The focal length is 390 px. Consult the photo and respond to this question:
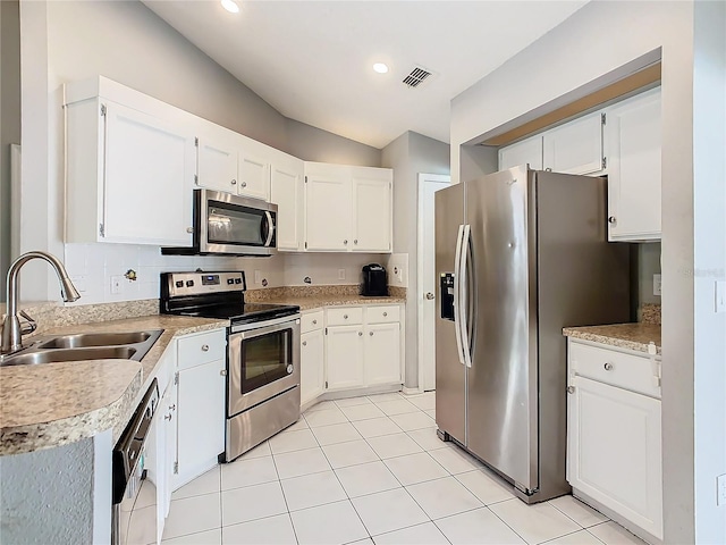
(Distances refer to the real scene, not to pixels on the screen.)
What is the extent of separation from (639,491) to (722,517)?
0.28 metres

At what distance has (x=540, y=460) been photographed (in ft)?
6.81

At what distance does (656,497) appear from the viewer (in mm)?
1673

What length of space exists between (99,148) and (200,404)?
57.1 inches

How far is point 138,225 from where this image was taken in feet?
7.14

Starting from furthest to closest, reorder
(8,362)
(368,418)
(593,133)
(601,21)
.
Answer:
(368,418) > (593,133) > (601,21) > (8,362)

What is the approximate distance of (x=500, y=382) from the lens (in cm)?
223

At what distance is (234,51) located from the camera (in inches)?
114

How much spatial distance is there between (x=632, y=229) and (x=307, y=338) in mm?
2363

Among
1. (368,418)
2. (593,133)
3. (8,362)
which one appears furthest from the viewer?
(368,418)

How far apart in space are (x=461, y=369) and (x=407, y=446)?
26.5 inches

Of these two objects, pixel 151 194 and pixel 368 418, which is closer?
pixel 151 194

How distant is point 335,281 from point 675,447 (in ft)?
10.1

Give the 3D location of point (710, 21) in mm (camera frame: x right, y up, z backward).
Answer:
(1381, 998, -1568)

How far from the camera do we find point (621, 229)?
2.11m

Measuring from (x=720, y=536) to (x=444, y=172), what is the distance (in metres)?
3.24

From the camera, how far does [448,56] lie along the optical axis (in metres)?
2.47

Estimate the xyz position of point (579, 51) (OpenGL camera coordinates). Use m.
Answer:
(1.10, 1.12, -2.01)

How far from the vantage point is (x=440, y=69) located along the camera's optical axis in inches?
104

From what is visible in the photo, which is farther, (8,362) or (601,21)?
(601,21)

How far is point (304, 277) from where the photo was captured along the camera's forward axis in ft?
13.2

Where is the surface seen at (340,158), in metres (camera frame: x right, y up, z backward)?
(-0.24, 1.22, -4.23)

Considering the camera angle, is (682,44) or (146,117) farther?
(146,117)
